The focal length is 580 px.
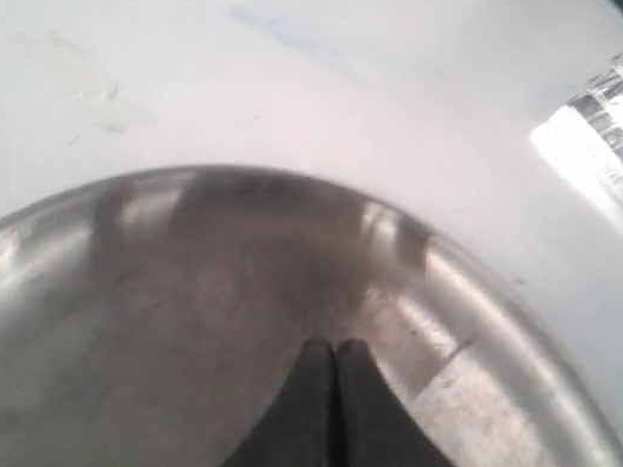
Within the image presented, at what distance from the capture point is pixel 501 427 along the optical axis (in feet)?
0.678

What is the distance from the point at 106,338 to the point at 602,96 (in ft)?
1.398

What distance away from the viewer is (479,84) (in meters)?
0.365

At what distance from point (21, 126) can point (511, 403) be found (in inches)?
7.54

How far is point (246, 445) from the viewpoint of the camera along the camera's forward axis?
80 mm

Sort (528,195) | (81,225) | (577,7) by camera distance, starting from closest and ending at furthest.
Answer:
(81,225) < (528,195) < (577,7)

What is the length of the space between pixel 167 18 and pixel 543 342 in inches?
8.01

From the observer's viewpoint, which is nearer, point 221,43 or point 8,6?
point 8,6

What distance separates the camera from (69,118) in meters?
0.196

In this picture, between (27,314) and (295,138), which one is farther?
(295,138)

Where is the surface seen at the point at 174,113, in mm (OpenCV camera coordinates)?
(-51, -45, 220)

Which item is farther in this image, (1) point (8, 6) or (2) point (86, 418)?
(1) point (8, 6)

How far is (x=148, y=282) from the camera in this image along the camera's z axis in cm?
17.4

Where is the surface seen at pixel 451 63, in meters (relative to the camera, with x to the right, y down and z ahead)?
(0.087, -0.106, 0.362)

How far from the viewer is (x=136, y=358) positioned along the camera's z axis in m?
0.160

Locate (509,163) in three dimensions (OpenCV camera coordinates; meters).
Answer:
(0.111, -0.039, 0.326)

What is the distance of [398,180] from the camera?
0.871 feet

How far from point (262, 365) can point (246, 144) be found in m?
0.092

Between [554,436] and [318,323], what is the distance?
9.8 centimetres

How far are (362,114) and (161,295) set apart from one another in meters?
0.149

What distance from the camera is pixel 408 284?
221 mm

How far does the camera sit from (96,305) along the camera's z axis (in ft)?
0.534

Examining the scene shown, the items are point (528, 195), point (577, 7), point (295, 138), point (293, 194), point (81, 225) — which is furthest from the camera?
point (577, 7)
